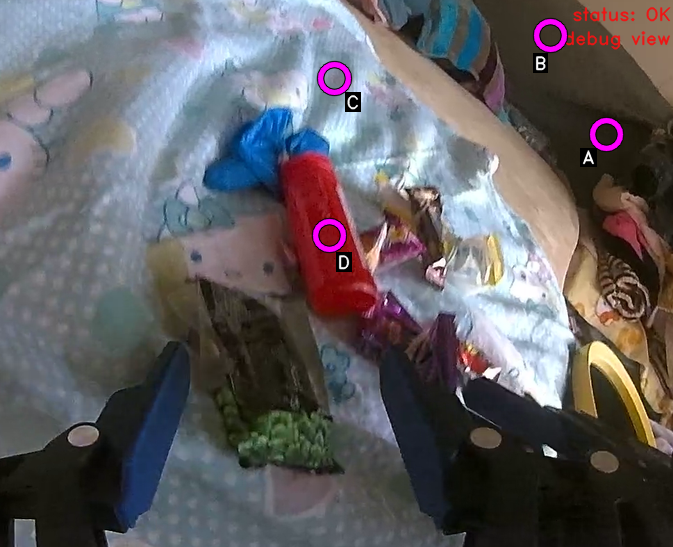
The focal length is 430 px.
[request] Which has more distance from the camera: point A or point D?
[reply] Point A.
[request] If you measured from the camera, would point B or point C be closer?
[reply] Point C.
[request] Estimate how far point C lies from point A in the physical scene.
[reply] 1.448 metres.
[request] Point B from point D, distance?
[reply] 1.725 metres.
